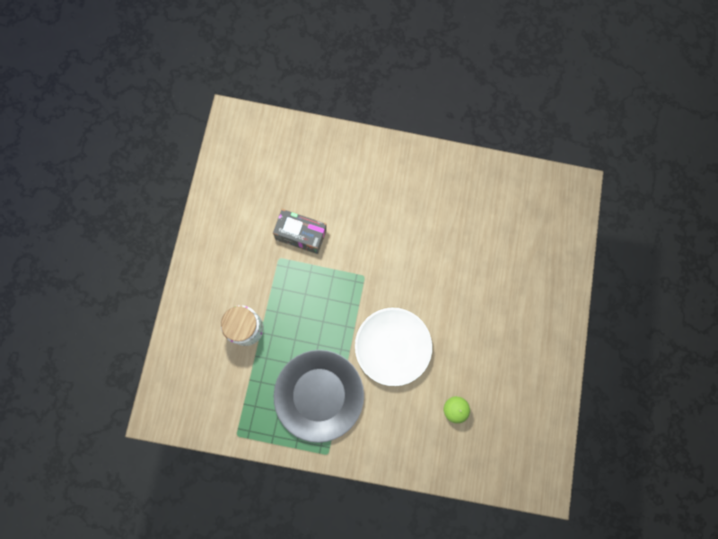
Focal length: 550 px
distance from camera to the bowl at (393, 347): 1.4 m.
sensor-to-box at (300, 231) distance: 1.4 m.
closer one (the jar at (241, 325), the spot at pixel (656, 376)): The jar at (241, 325).
